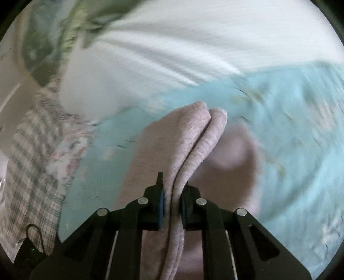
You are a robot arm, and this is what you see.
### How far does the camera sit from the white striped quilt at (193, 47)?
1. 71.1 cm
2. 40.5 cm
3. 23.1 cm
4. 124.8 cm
3.

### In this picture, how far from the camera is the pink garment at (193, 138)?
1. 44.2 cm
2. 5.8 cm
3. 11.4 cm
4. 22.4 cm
3.

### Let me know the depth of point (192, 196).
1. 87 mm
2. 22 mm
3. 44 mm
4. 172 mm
1.

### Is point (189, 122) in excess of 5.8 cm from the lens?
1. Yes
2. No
1.

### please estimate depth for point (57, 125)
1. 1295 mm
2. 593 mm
2.

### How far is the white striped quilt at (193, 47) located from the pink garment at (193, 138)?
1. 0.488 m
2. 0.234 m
2.

